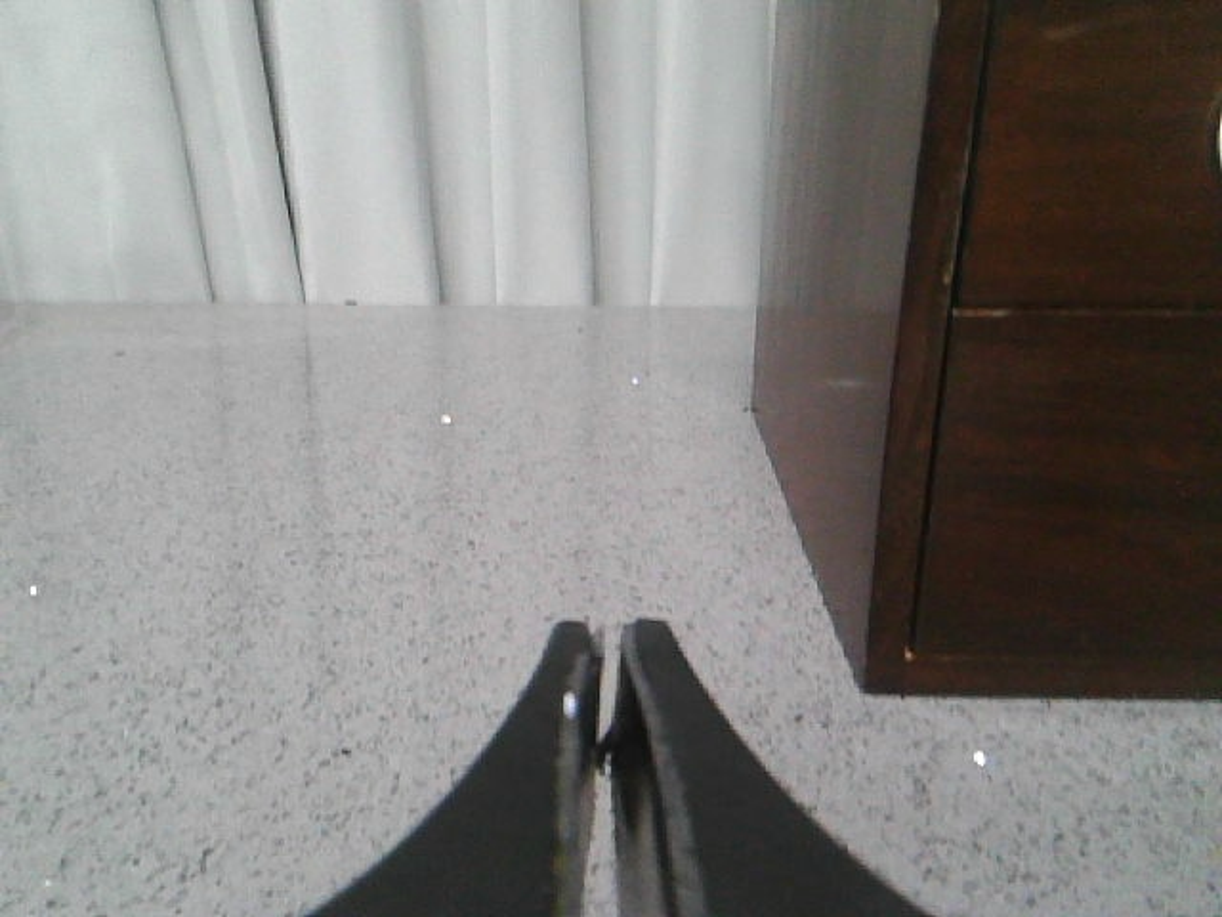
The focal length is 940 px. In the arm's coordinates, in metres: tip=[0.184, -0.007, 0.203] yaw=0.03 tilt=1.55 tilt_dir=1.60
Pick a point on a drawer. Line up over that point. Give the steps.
Drawer: pixel (1075, 520)
Going straight down, the gripper lands: below the picture
Offset right in the picture ≈ 0.128 m
Offset up in the picture ≈ 0.130 m
Picture right, in the arm's axes = (cos(yaw), sin(yaw)) = (cos(0.03), sin(0.03)) = (1.000, 0.030)
Picture up, in the arm's axes = (-sin(yaw), cos(yaw)) = (-0.030, 1.000)
Move = offset right * picture right + offset up * picture up = 0.128 * (1.000, 0.030) + 0.130 * (-0.030, 1.000) = (0.124, 0.134) m
New position = tip + move = (0.184, -0.007) + (0.124, 0.134) = (0.308, 0.127) m
Distance to move = sqrt(0.124^2 + 0.134^2) = 0.183 m
Lined up before the move (within 0.02 m)? 0.183 >= 0.02, so no
